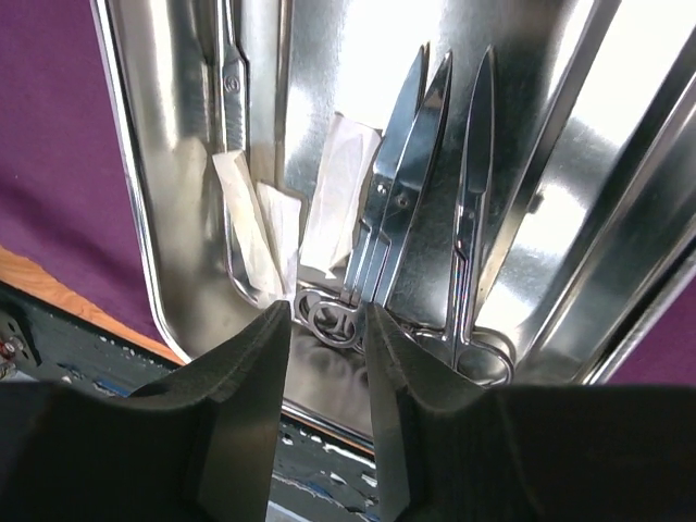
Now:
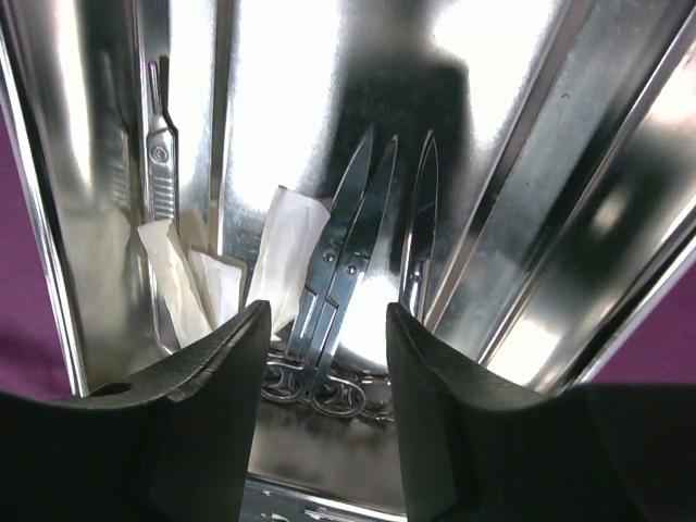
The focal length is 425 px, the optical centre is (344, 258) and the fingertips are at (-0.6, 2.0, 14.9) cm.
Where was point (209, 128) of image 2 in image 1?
[276, 56]
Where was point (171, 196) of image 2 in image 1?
[242, 127]
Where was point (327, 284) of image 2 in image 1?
[379, 219]
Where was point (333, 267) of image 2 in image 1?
[385, 199]
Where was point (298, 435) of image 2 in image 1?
[352, 386]
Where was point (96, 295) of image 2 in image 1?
[174, 227]
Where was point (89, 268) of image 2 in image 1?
[169, 200]
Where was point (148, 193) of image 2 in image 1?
[223, 123]
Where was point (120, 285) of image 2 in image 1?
[197, 215]
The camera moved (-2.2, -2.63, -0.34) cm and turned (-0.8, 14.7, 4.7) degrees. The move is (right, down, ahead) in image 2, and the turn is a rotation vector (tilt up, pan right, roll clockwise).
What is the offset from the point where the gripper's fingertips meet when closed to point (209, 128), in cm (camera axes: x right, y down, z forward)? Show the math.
In image 1: (276, 56)
Lens distortion: small
Corrected for the turn = (276, 56) rotated by (0.8, -14.7, -4.7) degrees = (137, 43)
Parallax in y = 43 − 128 = -85 px
Pixels from centre = 43 − 258 = -215 px
Depth = (focal length × move down − pixels from centre × move ahead) ÷ parallax = (425 × (-2.63) − (-215) × (-0.34)) ÷ (-85) = (-1117.75 − 73.1) ÷ (-85) = -1190.85 ÷ (-85) = 14.0 cm
Right of the camera = (x − centre x) × depth ÷ focal length = (209 − 344) × 14.0 ÷ 425 = -4.4 cm
Down from the camera = (y − centre y) × depth ÷ focal length = (128 − 258) × 14.0 ÷ 425 = -4.3 cm
Offset = (right, down, depth) − fingertips = (-4.4, -4.3, 14.0) − (-0.6, 2.0, 14.9) = (-3.8, -6.3, -0.9) cm
Between the fingers? no
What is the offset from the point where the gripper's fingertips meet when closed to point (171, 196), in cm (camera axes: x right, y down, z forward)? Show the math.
In image 1: (242, 127)
Lens distortion: small
Corrected for the turn = (242, 127) rotated by (0.8, -14.7, -4.7) degrees = (103, 121)
Parallax in y = 121 − 196 = -75 px
Pixels from centre = 121 − 258 = -137 px
Depth = (focal length × move down − pixels from centre × move ahead) ÷ parallax = (425 × (-2.63) − (-137) × (-0.34)) ÷ (-75) = (-1117.75 − 46.58) ÷ (-75) = -1164.33 ÷ (-75) = 15.5 cm
Right of the camera = (x − centre x) × depth ÷ focal length = (171 − 344) × 15.5 ÷ 425 = -6.3 cm
Down from the camera = (y − centre y) × depth ÷ focal length = (196 − 258) × 15.5 ÷ 425 = -2.3 cm
Offset = (right, down, depth) − fingertips = (-6.3, -2.3, 15.5) − (-0.6, 2.0, 14.9) = (-5.7, -4.3, 0.6) cm
Between the fingers? no
